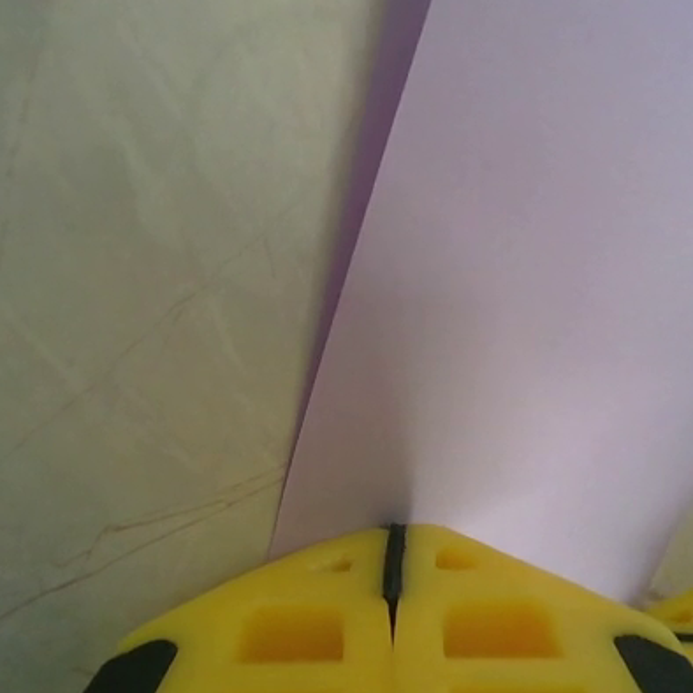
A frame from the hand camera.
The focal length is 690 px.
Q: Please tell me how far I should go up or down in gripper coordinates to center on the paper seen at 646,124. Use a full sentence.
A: For the arm to point straight at the paper seen at 646,124, its up/down shift in the end effector's frame is 55 mm up.
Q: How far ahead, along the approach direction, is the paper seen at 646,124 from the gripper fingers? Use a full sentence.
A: The remaining forward travel before the fingers are even with the paper seen at 646,124 is 16 mm.
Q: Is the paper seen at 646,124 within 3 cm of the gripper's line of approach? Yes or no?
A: No.
